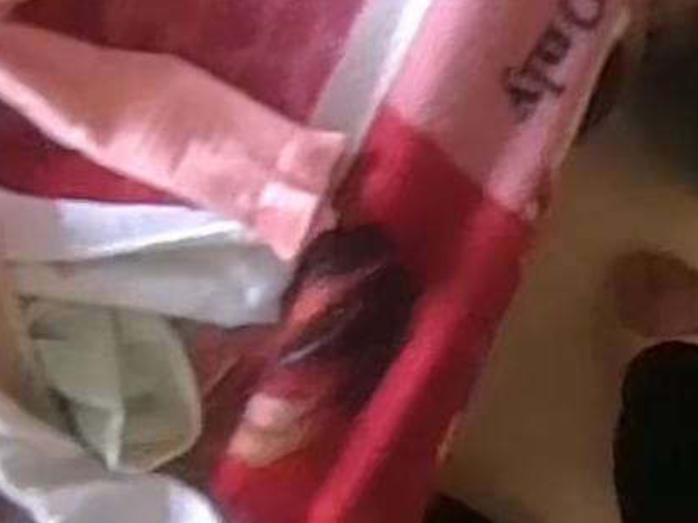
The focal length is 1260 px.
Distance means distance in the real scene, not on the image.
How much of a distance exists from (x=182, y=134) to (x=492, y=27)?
149 millimetres

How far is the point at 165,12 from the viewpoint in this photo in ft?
1.814

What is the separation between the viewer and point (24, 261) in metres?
0.545

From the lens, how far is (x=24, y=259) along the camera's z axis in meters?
0.545

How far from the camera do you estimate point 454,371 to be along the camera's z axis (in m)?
0.621

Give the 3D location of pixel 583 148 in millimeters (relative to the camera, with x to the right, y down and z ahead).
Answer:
(226, -111, 1222)

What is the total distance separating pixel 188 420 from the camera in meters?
0.578

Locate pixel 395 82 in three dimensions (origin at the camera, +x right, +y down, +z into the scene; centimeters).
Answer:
(2.1, -8.3, 57.1)

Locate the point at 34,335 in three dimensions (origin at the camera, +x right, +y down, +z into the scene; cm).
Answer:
(-13.8, 3.2, 55.1)

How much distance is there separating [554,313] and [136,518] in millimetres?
738

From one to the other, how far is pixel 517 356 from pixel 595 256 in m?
0.123

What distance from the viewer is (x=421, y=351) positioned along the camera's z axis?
599mm

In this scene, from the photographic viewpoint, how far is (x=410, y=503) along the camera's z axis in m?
0.636

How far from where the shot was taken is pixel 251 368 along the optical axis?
59.3cm

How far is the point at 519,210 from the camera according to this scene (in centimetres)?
59.6
